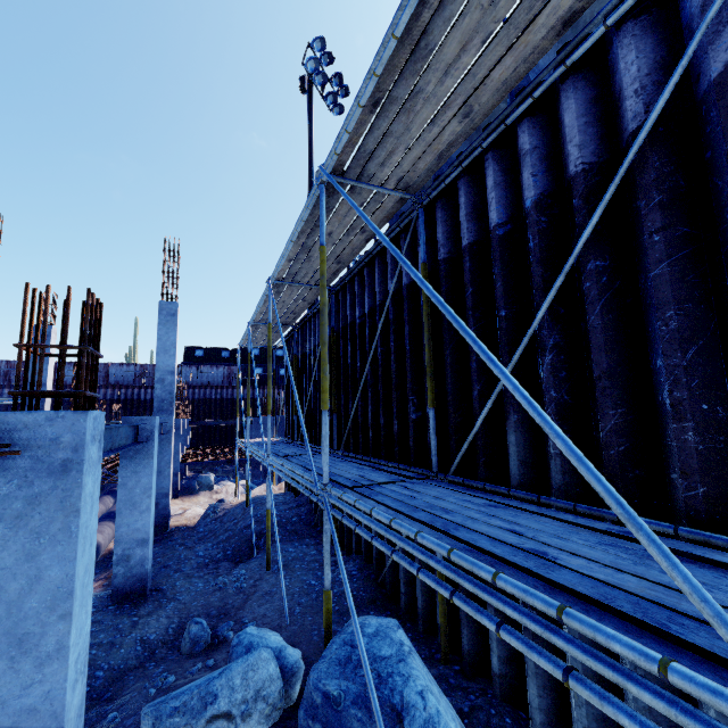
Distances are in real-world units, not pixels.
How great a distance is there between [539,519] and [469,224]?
11.1 feet

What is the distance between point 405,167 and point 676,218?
309 cm

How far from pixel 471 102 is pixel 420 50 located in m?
0.81

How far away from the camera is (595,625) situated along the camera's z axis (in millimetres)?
1302

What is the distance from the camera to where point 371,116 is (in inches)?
152

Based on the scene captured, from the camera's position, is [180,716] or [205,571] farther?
[205,571]

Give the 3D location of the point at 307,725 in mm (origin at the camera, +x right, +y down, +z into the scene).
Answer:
(-502, 3223, 3248)

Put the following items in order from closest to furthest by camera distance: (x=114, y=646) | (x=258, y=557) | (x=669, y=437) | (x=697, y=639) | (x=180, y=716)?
1. (x=697, y=639)
2. (x=669, y=437)
3. (x=180, y=716)
4. (x=114, y=646)
5. (x=258, y=557)

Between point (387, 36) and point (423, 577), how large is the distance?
4.10 meters

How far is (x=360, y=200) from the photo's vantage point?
5418 mm

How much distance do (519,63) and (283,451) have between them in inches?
326

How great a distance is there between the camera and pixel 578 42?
3.09m

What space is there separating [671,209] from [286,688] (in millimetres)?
5561

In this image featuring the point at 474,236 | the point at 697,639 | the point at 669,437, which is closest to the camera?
the point at 697,639

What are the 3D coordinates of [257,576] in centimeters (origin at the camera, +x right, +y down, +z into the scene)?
(-213, 424, 727)

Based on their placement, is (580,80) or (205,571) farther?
(205,571)

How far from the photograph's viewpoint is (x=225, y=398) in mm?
36031

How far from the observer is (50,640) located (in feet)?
9.34

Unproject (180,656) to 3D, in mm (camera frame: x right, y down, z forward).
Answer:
(-2665, 4250, 5281)

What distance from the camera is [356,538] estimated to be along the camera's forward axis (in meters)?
7.46

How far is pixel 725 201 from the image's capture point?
2311mm

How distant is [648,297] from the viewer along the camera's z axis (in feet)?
8.80

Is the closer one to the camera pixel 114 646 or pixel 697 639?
pixel 697 639
